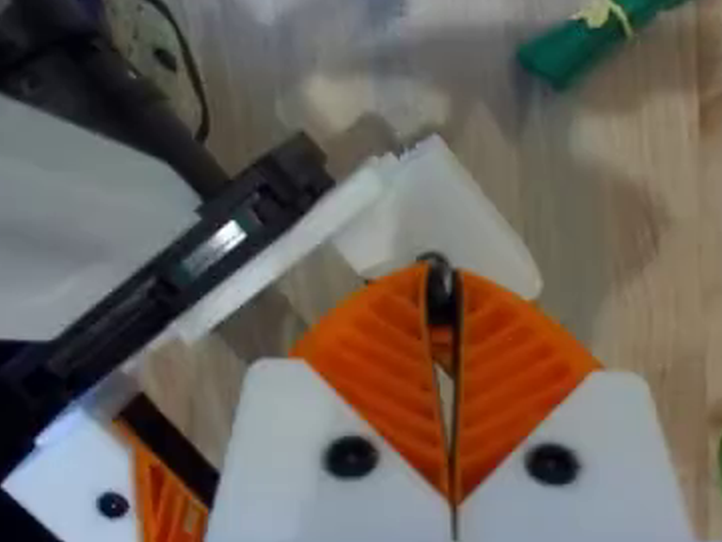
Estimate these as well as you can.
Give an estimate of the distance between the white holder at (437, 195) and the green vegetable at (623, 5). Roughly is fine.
I'd say 18 centimeters.

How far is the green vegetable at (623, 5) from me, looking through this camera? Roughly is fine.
Estimated at 32 centimeters.

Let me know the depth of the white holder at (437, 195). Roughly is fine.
It's about 20 centimeters away.

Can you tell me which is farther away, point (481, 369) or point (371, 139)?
I think point (371, 139).

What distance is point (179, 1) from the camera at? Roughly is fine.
It's 37 centimeters away.

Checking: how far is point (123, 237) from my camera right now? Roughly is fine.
18 centimeters, roughly.

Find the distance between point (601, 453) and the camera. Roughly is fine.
Somewhere near 13 centimeters.

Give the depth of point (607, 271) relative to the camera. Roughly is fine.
Its depth is about 38 centimeters.

